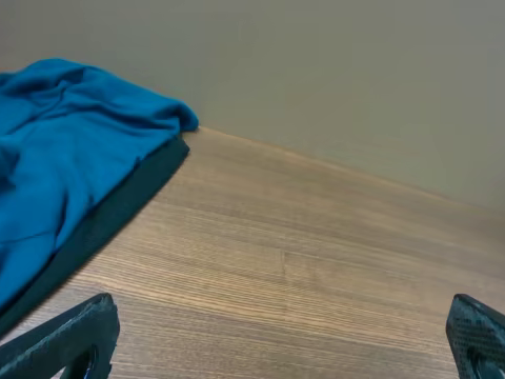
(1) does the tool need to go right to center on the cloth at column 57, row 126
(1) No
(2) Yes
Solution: 1
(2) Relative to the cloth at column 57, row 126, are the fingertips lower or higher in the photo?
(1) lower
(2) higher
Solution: 1
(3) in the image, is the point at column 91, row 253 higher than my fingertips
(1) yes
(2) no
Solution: 1
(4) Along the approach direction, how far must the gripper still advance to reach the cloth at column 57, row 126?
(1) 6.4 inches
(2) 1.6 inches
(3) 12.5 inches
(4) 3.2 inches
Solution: 3
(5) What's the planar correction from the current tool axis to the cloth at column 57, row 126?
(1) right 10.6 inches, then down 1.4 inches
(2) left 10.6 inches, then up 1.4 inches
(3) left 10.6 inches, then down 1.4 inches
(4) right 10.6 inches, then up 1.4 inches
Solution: 3
